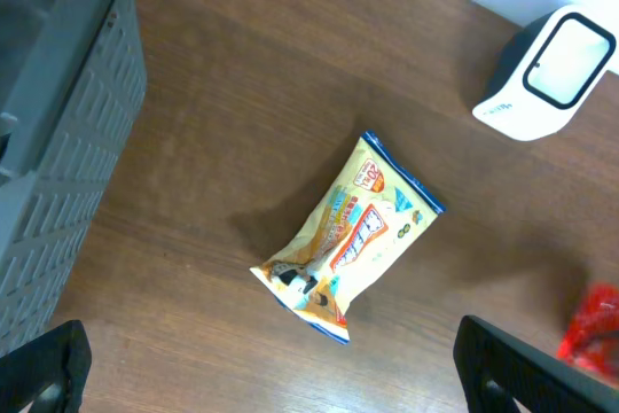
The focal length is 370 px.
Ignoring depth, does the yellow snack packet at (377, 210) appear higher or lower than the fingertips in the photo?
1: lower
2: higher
2
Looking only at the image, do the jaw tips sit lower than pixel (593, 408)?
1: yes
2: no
2
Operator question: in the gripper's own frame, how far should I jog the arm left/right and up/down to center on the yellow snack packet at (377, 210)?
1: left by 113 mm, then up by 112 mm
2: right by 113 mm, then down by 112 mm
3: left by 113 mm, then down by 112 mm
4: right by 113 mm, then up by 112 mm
2
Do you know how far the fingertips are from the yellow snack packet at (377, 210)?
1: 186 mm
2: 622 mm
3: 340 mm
3
